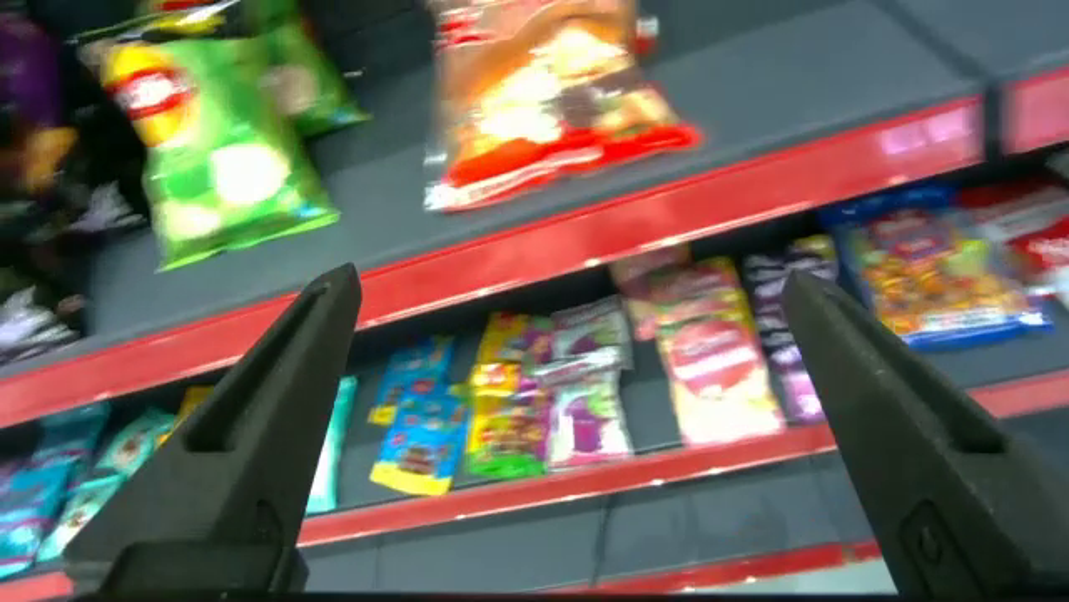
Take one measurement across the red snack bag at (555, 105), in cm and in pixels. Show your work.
Physical span ≈ 16.5 cm
Edge pixels: (440, 105), (667, 105)
Apparent span = 667 − 440 = 227 px
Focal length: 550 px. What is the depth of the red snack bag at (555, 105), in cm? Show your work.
Depth = focal length × physical span / apparent span = 550 × 16.5 / 227 = 40.0 cm
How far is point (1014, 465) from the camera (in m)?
0.072
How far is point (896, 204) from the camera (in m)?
0.729
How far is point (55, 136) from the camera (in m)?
0.513
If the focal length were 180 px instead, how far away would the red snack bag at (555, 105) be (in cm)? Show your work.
Depth = focal length × physical span / apparent span = 180 × 16.5 / 227 = 13.1 cm
